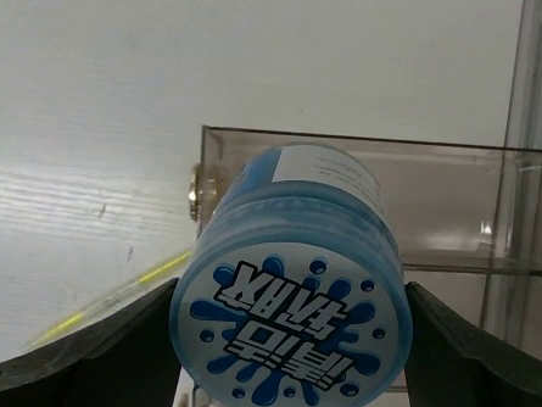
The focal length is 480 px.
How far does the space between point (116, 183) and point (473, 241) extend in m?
0.267

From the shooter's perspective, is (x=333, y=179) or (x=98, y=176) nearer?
(x=333, y=179)

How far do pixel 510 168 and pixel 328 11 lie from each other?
0.179m

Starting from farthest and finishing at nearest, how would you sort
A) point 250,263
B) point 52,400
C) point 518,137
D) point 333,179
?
point 518,137 > point 333,179 > point 250,263 > point 52,400

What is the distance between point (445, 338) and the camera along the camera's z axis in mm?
92

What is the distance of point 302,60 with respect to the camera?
35.0 cm

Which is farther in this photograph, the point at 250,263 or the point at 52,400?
the point at 250,263

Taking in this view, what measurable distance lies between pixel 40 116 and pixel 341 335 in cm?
31.0

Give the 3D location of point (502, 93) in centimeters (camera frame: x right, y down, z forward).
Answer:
(17.3, -8.3, 34.8)

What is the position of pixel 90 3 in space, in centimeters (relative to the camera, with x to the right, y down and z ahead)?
(-12.5, -14.0, 35.2)

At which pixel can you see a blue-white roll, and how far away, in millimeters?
[289,312], 119 millimeters

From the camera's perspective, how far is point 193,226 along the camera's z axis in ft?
1.160

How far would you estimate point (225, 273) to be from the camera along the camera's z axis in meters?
0.116

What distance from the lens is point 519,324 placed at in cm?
33.7

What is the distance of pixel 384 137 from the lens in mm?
350

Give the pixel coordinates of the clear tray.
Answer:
(520, 215)

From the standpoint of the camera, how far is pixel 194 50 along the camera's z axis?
1.152 ft

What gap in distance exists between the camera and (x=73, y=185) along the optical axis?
0.355 meters

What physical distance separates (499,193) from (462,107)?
70mm
